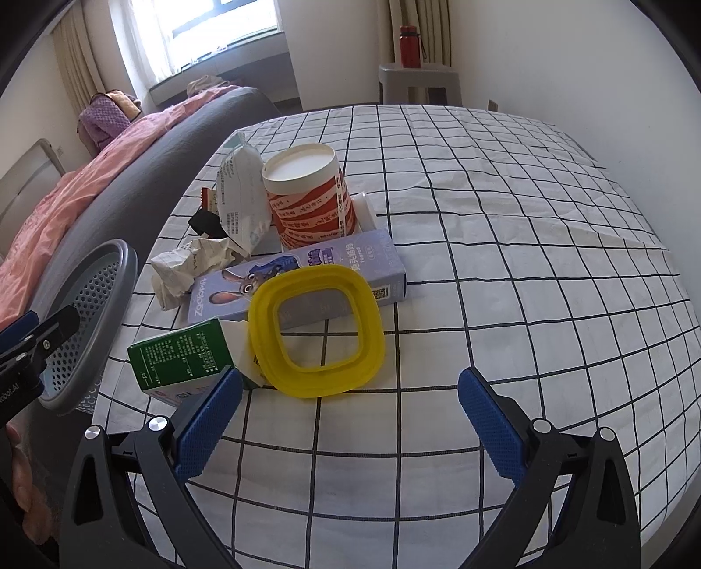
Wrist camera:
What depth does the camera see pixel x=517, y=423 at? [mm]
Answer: The depth of pixel x=517, y=423 is 66 mm.
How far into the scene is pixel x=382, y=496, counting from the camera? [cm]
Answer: From where the picture was taken, pixel x=382, y=496 is about 11.4 cm away.
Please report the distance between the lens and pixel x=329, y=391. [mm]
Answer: Pixel x=329, y=391 has a depth from the camera of 147 mm.
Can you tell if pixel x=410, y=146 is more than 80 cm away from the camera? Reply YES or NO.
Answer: NO
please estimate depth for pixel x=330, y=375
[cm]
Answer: Looking through the camera, pixel x=330, y=375 is about 15.7 cm away.
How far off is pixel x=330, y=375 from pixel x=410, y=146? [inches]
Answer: Measured in 3D, the distance from pixel x=410, y=146 to pixel x=330, y=375 is 12.1 in.
